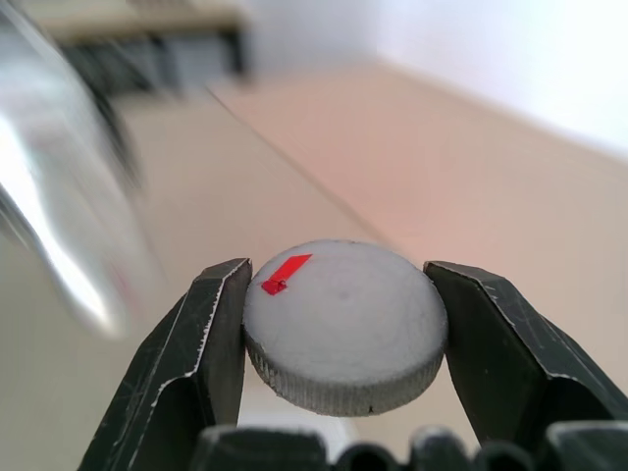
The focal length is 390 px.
depth at the surface at (447, 302)	3 in
distance camera to the lid at (343, 322)	3 in
depth reading for the surface at (290, 279)	4 in
sensor-to-surface at (290, 293) distance	4 in
the surface at (244, 330) z distance from camera	3 in
camera-to-surface at (485, 434) distance	3 in
range to the surface at (403, 310)	3 in
spatial distance the surface at (447, 302) to the lid at (343, 322)	1 in
